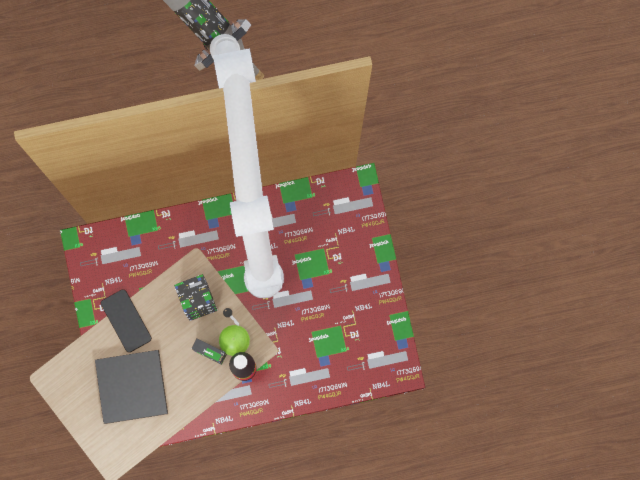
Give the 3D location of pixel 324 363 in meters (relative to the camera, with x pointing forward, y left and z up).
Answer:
(3.901, -0.011, -0.298)

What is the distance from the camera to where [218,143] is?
4053mm

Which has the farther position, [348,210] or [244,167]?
[348,210]

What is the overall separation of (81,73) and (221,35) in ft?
4.691

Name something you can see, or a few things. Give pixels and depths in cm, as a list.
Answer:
- phone [126,320]: 390.3 cm
- bottle [242,366]: 366.7 cm

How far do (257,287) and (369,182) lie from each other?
0.408 m

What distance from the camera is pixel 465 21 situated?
16.191ft

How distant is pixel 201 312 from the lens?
3828 mm

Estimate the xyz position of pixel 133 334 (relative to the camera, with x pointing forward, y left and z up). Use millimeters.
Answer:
(3898, 450, -228)

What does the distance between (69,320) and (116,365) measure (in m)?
0.962

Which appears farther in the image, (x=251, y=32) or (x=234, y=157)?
(x=251, y=32)

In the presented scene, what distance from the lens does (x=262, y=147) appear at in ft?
13.836

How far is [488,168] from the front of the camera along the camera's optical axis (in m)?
4.869

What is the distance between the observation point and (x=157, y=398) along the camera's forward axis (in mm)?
3856

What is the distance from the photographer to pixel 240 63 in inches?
134.57

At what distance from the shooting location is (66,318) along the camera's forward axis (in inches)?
188.66

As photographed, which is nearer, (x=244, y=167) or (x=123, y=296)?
(x=244, y=167)

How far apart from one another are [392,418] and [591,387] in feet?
1.958
